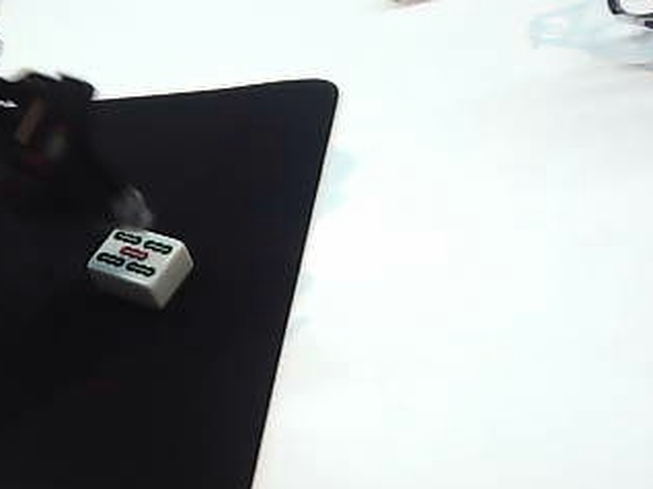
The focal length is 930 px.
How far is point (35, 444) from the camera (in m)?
0.446
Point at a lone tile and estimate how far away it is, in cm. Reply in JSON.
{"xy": [140, 266], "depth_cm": 47.3}
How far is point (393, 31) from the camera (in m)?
0.572
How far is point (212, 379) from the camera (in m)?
0.440
